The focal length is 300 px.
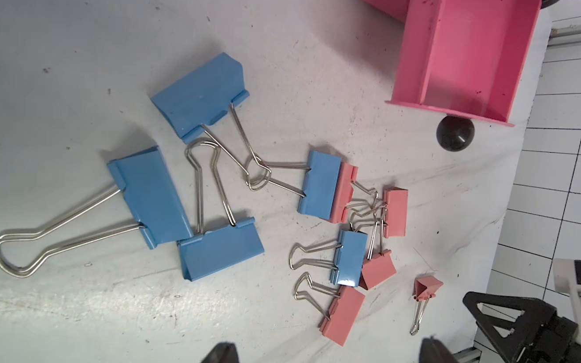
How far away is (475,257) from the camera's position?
53.8 centimetres

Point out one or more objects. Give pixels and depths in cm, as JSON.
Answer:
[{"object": "blue clips", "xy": [153, 197], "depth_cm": 17.1}]

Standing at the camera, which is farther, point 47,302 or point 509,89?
point 509,89

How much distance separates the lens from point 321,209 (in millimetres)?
250

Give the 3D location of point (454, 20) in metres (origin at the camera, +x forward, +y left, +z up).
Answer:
(0.217, -0.126, 0.116)

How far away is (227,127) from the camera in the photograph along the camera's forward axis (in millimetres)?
203

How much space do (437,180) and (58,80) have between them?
1.320 ft

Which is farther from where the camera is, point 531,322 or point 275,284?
point 531,322

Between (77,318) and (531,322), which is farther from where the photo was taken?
(531,322)

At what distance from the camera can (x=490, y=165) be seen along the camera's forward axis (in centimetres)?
51.7

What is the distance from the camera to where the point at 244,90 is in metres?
0.20

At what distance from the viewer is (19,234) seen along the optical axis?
15.1 cm

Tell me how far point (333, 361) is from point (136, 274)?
0.23 meters

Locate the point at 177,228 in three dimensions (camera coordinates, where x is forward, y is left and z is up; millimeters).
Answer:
(178, 64, -25)

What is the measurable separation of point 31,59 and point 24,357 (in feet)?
0.44

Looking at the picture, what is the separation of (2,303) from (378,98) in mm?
295

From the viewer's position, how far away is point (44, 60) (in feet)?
0.48

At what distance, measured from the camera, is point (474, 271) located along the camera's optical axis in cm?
54.4
